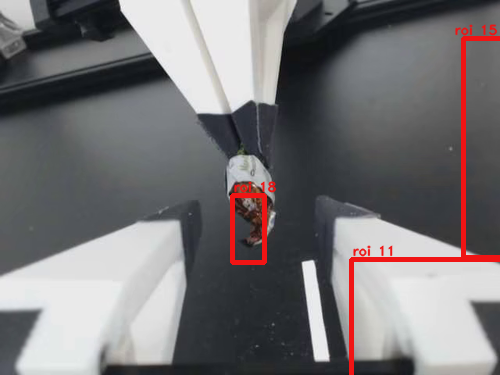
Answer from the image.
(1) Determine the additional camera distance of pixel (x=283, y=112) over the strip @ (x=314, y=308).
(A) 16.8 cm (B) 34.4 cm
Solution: A
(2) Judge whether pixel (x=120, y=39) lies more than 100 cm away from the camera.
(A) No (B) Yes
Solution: A
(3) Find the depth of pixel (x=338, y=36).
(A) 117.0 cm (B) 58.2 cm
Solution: B
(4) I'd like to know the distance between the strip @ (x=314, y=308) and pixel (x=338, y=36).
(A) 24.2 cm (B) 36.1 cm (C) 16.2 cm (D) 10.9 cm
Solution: B
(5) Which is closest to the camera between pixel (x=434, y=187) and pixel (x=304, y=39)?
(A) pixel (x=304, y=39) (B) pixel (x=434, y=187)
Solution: B
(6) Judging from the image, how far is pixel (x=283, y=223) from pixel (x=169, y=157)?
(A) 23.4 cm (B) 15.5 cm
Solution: B
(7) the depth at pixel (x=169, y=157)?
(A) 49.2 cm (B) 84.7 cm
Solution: A
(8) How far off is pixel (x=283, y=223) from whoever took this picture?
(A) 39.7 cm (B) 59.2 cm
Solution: A
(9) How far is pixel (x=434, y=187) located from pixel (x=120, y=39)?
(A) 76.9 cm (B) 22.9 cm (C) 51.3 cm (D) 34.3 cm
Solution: C
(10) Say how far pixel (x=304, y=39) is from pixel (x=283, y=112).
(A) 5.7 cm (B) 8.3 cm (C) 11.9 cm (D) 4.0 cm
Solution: C
